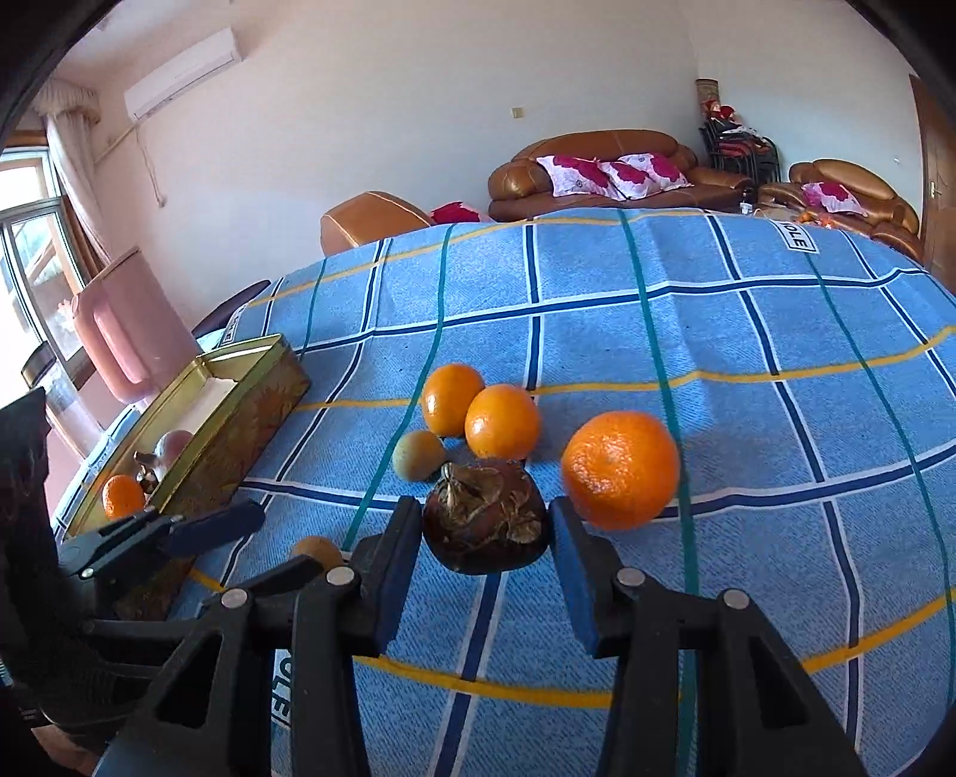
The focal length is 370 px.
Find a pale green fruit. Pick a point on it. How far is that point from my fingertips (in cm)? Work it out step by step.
Where the fingertips would meet: at (485, 512), depth ≈ 12.9 cm
Pale green fruit: at (417, 455), depth ≈ 17.8 cm
Ahead = object depth - fingertip depth = 17.8 - 12.9 = 4.9 cm
Right of the fingertips ≈ -3.3 cm
Down from the fingertips ≈ -1.5 cm
Total distance = √(ahead² + right² + down²) = √(4.9² + (-3.3)² + (-1.5)²) = 6.1 cm
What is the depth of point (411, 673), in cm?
11.3
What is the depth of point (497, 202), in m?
2.270
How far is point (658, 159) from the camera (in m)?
2.067
